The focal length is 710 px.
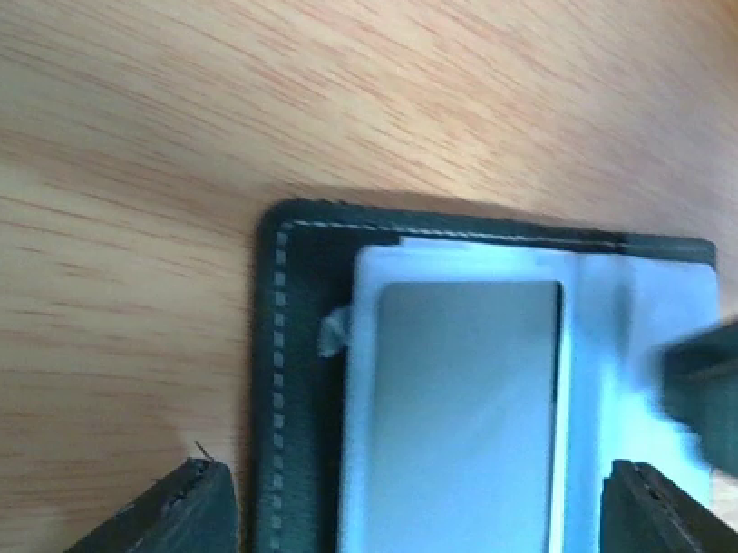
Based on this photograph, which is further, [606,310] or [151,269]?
[606,310]

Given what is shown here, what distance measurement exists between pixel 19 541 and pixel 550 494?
3.85 inches

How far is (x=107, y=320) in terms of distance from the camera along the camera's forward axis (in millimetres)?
91

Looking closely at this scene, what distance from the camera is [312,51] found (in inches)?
4.30

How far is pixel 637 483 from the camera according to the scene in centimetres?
8.4

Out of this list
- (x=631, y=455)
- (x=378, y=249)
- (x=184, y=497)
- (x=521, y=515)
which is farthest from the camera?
(x=631, y=455)

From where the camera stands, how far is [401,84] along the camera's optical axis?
122 millimetres

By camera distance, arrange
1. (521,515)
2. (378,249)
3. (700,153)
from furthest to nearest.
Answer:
(700,153), (521,515), (378,249)

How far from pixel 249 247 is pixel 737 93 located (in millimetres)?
186

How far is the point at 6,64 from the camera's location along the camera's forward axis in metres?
0.08

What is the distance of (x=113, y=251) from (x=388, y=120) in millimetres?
52

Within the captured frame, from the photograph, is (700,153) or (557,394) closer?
(557,394)

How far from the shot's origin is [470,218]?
0.428ft

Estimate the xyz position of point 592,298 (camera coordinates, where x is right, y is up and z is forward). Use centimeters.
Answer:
(4.8, -0.5, 15.1)

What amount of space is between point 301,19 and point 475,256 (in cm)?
4.9

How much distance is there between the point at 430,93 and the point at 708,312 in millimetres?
111

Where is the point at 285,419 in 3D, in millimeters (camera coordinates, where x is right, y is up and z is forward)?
(-12, -21, 105)

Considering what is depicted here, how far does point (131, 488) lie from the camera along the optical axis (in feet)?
0.31

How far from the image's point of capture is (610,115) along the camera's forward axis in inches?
6.60

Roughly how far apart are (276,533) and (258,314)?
1.26 inches

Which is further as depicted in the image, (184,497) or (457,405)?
(457,405)

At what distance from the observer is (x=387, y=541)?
11.5 centimetres

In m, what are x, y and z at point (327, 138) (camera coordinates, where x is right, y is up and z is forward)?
(-0.006, 0.022, 0.112)
